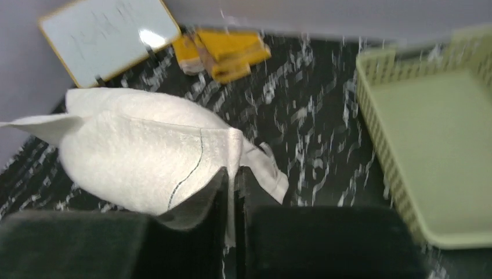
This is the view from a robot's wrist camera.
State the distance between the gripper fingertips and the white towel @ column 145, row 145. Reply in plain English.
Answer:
Around 3.4in to the white towel.
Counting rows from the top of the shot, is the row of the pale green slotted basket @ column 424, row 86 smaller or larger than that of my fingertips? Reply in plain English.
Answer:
The row number is smaller for the pale green slotted basket @ column 424, row 86.
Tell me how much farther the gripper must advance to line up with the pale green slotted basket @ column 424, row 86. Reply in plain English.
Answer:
Still 10.6in.
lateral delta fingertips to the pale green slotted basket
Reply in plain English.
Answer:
12.9in right or so.
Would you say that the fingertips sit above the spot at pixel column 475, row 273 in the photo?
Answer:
Yes.
